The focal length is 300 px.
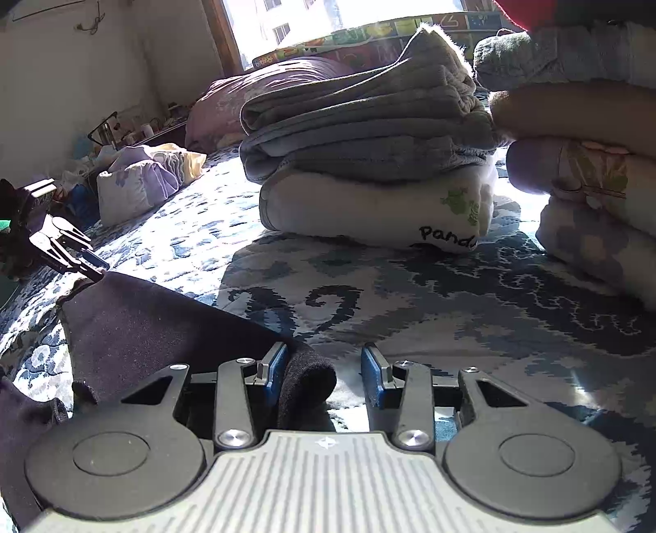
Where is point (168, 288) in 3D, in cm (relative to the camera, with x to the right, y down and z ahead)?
(-15.9, 1.2, 28.4)

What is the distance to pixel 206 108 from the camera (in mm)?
1100

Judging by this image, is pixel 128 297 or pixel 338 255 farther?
pixel 128 297

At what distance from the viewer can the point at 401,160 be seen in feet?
0.666

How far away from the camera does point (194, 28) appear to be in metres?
1.390

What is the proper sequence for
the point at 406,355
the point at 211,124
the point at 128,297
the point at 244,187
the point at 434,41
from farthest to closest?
the point at 211,124
the point at 244,187
the point at 128,297
the point at 434,41
the point at 406,355

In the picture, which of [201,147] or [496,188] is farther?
[201,147]

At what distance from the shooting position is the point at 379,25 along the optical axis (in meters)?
1.092

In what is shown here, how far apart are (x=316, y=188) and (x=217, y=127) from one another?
1.122 meters

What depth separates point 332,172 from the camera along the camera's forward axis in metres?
0.250

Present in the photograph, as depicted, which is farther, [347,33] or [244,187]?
[347,33]

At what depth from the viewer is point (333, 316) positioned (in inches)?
7.46

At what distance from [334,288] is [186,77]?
2254 millimetres

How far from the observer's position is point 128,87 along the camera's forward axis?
1.558 metres

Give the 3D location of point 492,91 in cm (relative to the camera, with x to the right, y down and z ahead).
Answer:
(11.2, -12.3, 15.3)

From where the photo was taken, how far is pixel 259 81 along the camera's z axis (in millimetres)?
1041

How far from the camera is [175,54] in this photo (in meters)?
1.554

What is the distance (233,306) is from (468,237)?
179 millimetres

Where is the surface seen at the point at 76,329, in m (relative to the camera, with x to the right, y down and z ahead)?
(-0.275, 0.059, 0.253)

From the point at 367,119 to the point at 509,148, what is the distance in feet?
0.359

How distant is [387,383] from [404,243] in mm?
147

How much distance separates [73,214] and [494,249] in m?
1.584

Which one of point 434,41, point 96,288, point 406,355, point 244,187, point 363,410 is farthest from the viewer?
point 244,187
